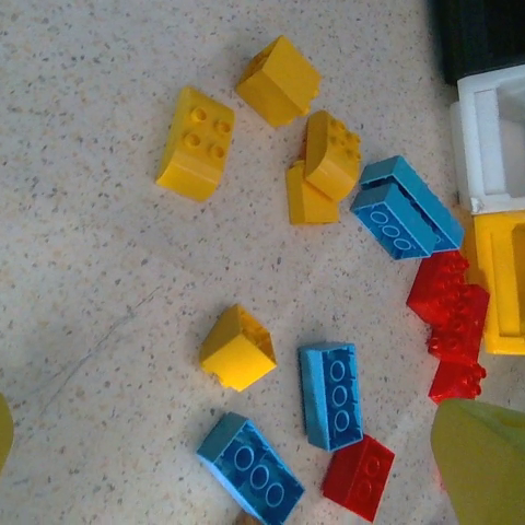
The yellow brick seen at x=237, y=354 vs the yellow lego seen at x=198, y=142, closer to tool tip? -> Looks like the yellow brick.
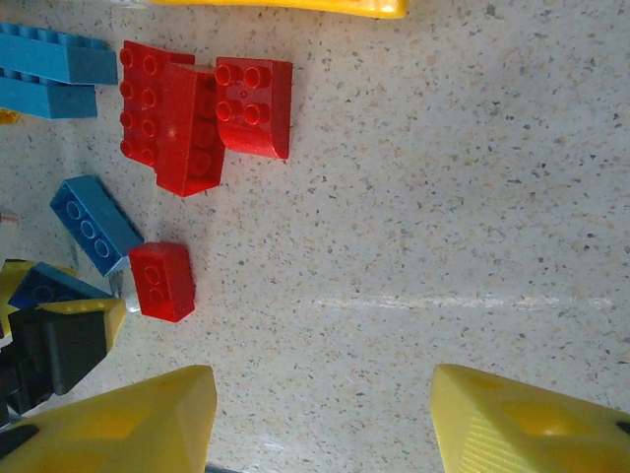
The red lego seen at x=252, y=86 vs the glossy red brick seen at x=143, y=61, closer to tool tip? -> Looks like the red lego.
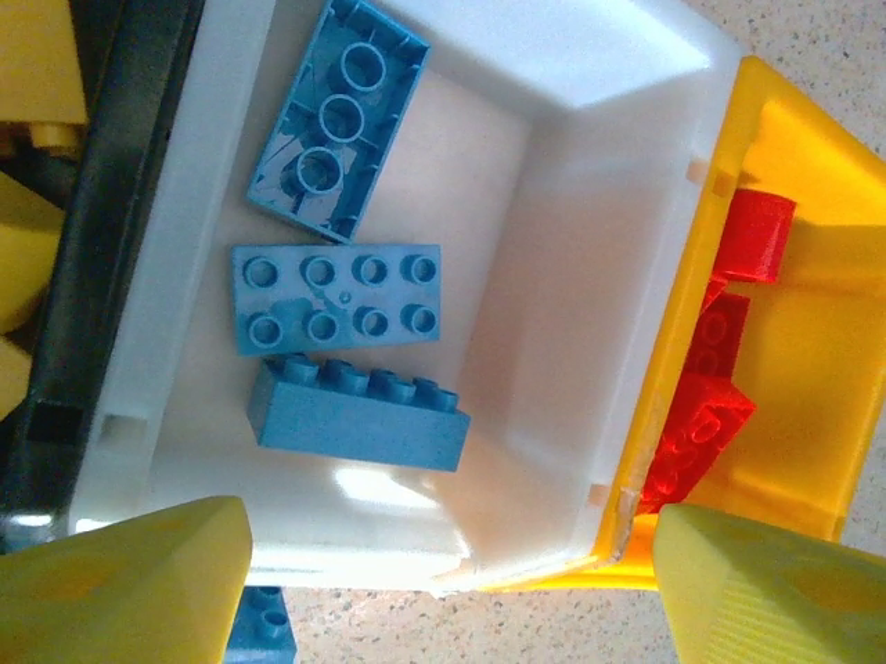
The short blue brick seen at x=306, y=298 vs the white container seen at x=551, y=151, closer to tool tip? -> Looks like the short blue brick.
